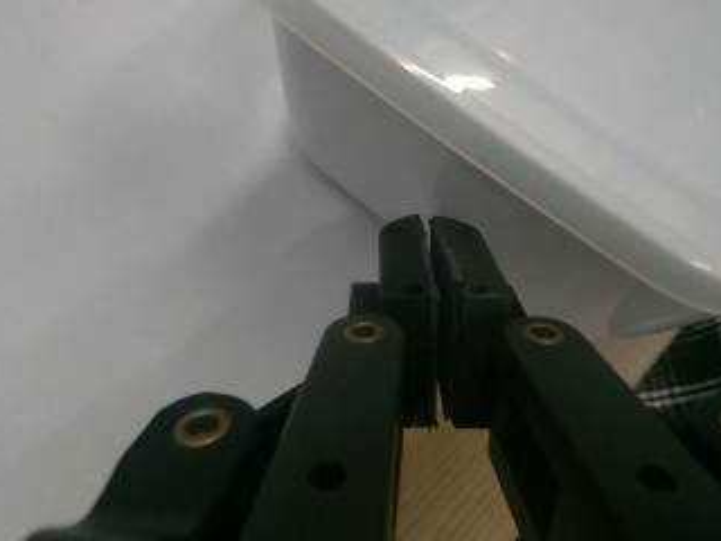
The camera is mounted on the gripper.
quick q: the box wall near (388, 145) under 10 inches from the cam? Reply YES or NO.
Answer:
YES
Looking at this photo, what's the depth of point (679, 479) in inches?
Answer:
Point (679, 479) is at a depth of 1.9 inches.
Estimate how far from the lens point (271, 431) is. (Unit: inches)
Answer:
Point (271, 431) is at a depth of 2.7 inches.
Point (48, 402) — depth in inches?
Answer:
By my estimate, point (48, 402) is 6.0 inches from the camera.
is point (521, 512) behind point (478, 267) depth-wise
Reply YES or NO.
Answer:
NO
closer one? point (393, 312) / point (417, 188)
Answer:
Point (393, 312) and point (417, 188) differ in depth, and the closer of them is point (393, 312).
what is distance between point (393, 312) and point (679, 479)
(Unit: inches)
Answer:
The vector from point (393, 312) to point (679, 479) has a length of 1.9 inches.
